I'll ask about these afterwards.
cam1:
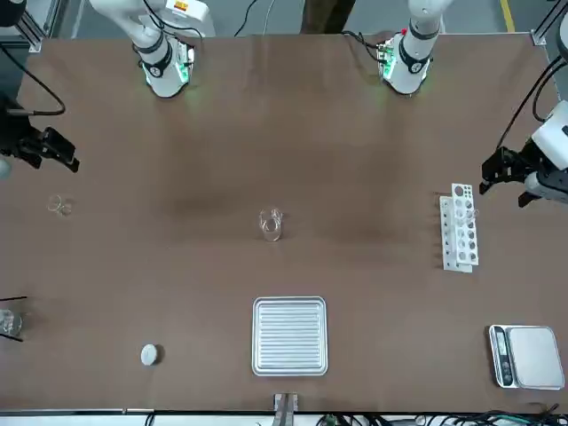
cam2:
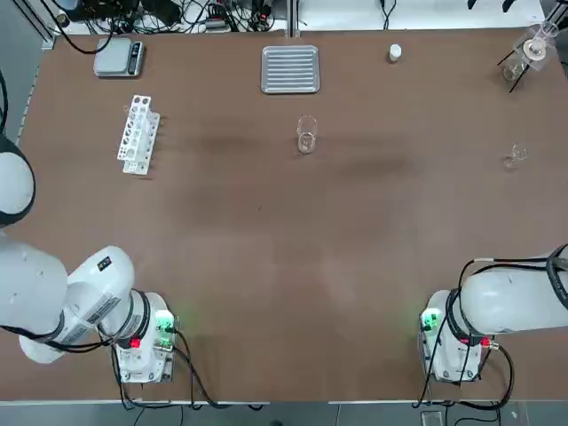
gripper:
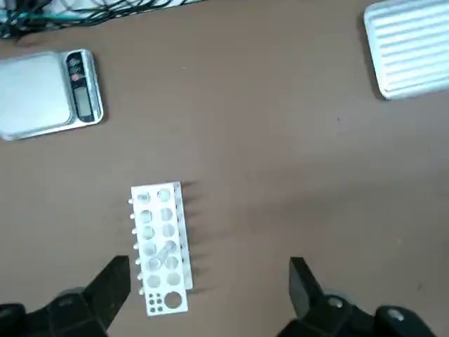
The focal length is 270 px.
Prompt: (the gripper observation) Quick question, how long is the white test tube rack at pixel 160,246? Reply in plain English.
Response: Probably 0.225 metres.

